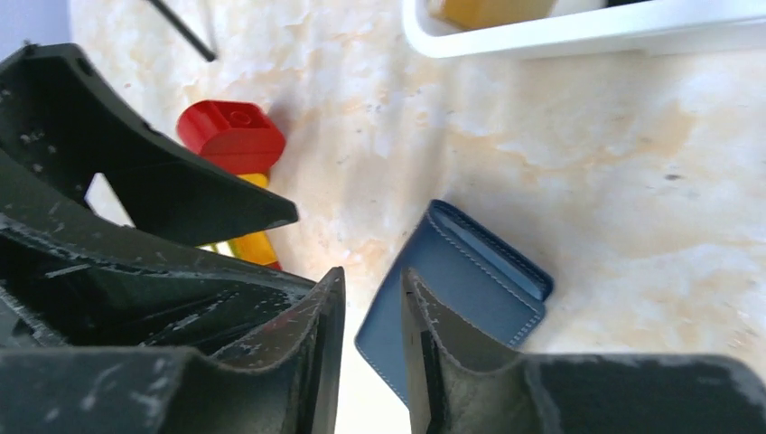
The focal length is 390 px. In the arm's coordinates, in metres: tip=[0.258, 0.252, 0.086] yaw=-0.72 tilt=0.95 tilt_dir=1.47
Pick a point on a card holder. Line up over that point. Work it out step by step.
Card holder: pixel (488, 282)
Going straight down, the gripper lands at: (442, 249)
Error right in the picture: about 0.024 m
Error up in the picture: about -0.012 m
Picture right, in the arm's axes = (cos(yaw), sin(yaw)) = (cos(-0.72), sin(-0.72)) = (0.752, -0.659)
Picture up, in the arm's axes = (-sin(yaw), cos(yaw)) = (0.659, 0.752)
Move = error right * picture right + error up * picture up = 0.024 * (0.752, -0.659) + (-0.012) * (0.659, 0.752) = (0.010, -0.025) m
Goal = tip + move = (0.258, 0.252) + (0.010, -0.025) = (0.268, 0.227) m
Distance to move = sqrt(0.010^2 + (-0.025)^2) = 0.027 m
Already lined up (within 0.02 m)? 0.027 >= 0.02, so no
